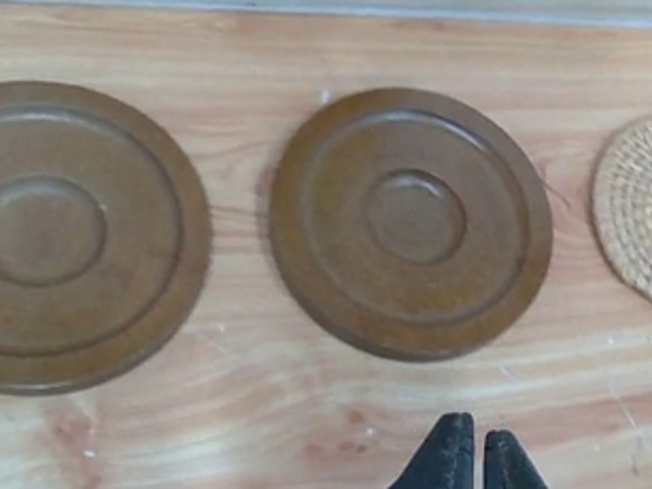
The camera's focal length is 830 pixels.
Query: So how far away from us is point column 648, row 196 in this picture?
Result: About 341 millimeters
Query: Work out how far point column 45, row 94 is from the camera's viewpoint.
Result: About 315 millimeters
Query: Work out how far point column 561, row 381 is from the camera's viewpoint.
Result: About 309 millimeters
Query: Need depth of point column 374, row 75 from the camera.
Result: About 350 millimeters
